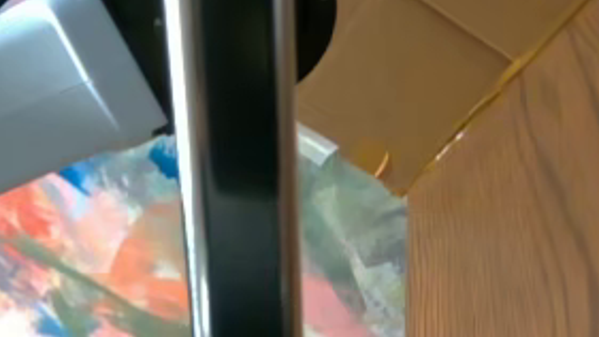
What distance is point <18, 69> from the camera at?
approximately 0.220m
Which is closer to the camera if you compare point <555, 308> and point <67, 312>?
point <555, 308>
Estimate the extra distance from the camera to point <62, 318> compared with point <150, 135>.
approximately 0.942m
At what distance from the camera does point <593, 254> appear?
approximately 0.501m
Report the point-to-point distance between point <67, 312> and point <150, 135>.
approximately 1.026m
Need depth of point <563, 122> from the camera.
approximately 0.642m
